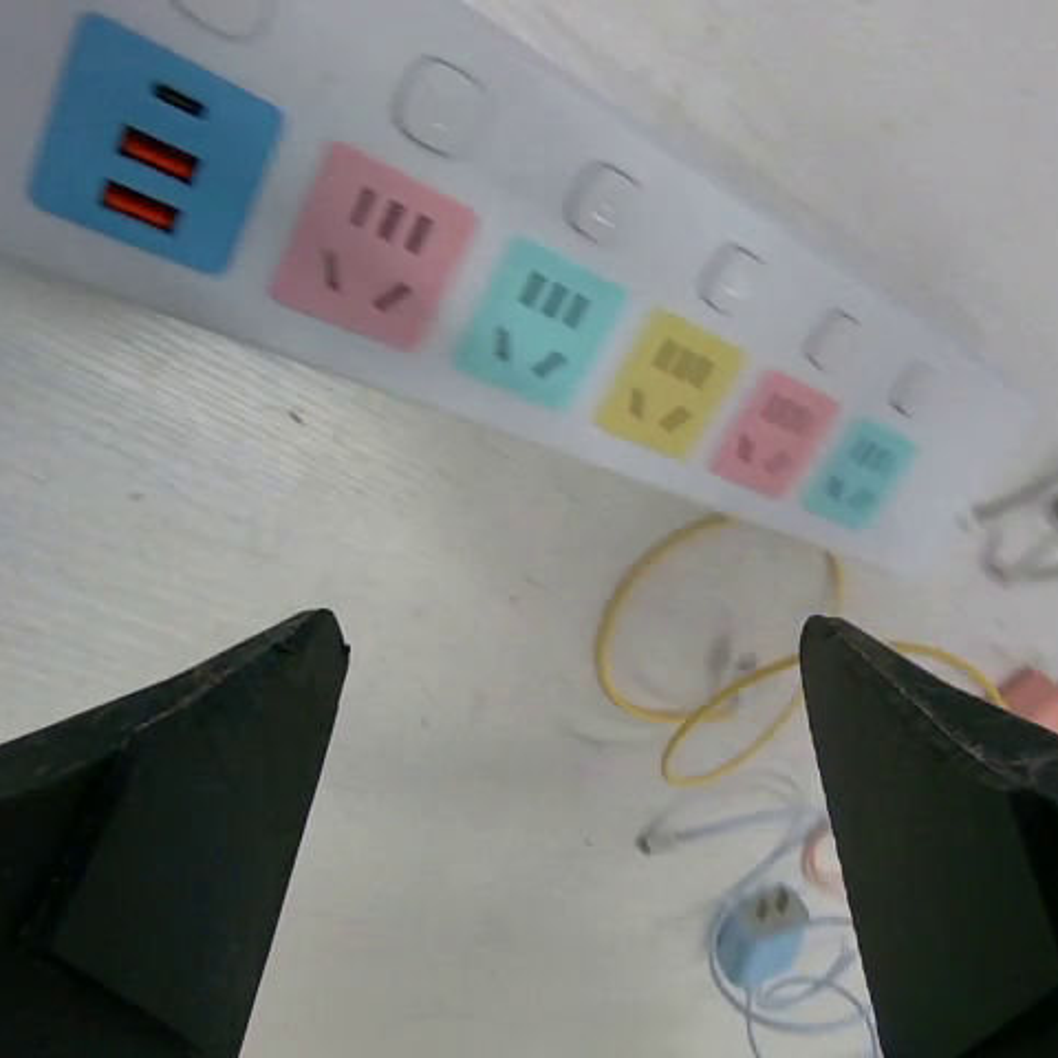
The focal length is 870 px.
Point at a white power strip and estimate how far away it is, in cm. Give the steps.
Pixel: (362, 188)
Endpoints: (430, 402), (549, 68)
Size in the image = √((549 − 430)² + (402 − 68)²) = 355 px
Real size ≈ 7.4 cm
Depth = focal length × real size / size in the image = 870 × 7.4 / 355 = 18.1 cm
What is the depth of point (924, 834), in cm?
9.5
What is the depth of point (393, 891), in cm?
34.0
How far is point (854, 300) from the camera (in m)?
0.24
